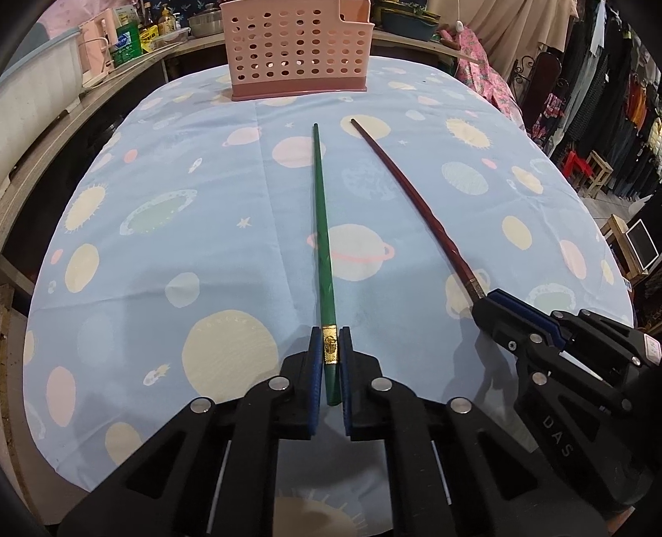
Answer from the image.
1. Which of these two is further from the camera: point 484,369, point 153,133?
point 153,133
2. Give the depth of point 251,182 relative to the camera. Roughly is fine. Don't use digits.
eighteen centimetres
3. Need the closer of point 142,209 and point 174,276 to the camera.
point 174,276
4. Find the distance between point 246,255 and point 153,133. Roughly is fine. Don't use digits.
twenty-five centimetres
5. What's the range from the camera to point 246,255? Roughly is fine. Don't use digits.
fifteen centimetres
